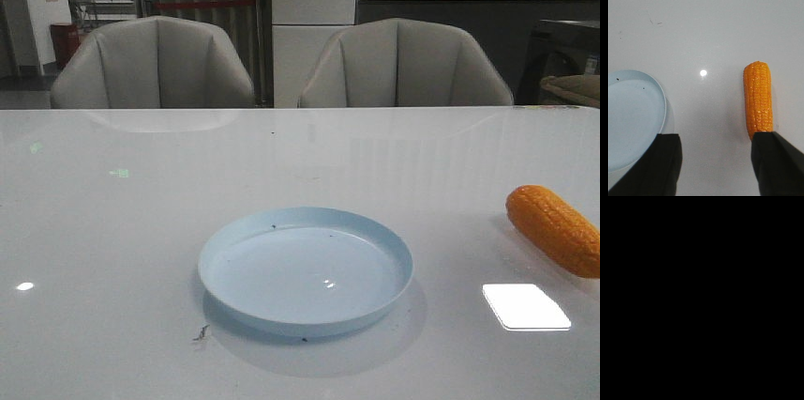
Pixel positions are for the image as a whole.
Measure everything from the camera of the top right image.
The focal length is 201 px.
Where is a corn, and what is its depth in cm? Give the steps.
Pixel: (758, 99)
Edge pixels: (744, 101), (771, 99)
Apparent size = √((771 - 744)² + (101 - 99)²) = 27 px
True size ≈ 3.9 cm
Depth = focal length × true size / apparent size = 201 × 3.9 / 27 = 29.0 cm
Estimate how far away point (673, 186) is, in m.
0.090
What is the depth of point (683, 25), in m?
0.443
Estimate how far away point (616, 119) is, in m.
0.371
